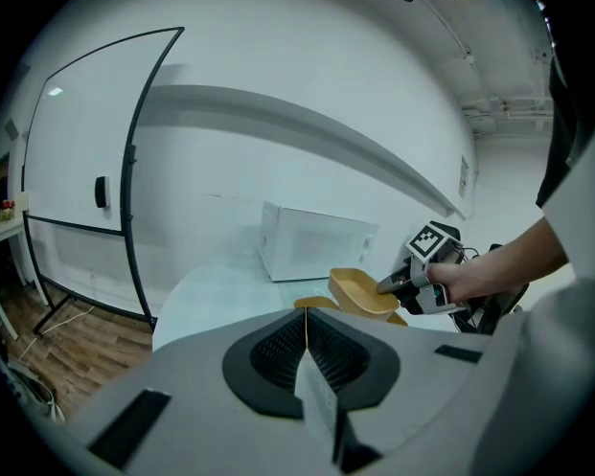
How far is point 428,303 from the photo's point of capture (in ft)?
0.581

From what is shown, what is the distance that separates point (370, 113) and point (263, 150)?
0.666 meters

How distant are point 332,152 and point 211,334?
969 mm

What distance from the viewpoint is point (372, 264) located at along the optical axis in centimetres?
116.8

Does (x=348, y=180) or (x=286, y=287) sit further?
(x=348, y=180)

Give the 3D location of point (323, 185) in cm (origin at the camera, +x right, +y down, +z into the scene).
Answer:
(15.6, -32.2, 84.1)

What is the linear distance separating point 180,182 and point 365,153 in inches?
45.03

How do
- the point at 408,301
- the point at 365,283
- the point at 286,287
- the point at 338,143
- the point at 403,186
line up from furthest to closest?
the point at 403,186 → the point at 338,143 → the point at 286,287 → the point at 365,283 → the point at 408,301

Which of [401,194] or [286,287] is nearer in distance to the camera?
[286,287]

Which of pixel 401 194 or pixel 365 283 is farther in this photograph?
pixel 401 194

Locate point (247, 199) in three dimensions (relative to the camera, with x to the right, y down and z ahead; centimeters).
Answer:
(-26.9, -20.6, 74.4)

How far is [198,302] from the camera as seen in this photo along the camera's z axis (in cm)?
31.4

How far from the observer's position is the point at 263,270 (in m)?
0.542

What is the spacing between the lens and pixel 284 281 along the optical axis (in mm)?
500

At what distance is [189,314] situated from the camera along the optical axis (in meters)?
0.268

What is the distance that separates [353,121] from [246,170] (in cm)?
63.3

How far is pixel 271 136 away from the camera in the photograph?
678 millimetres

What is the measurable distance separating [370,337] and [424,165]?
1449 mm

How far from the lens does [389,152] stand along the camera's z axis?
755mm

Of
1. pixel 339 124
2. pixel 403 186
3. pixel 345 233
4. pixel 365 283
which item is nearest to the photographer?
pixel 365 283

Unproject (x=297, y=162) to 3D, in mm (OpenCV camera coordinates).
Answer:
(-2, -428, 760)

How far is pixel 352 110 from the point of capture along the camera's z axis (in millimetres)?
600

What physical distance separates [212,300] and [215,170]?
63.2 centimetres
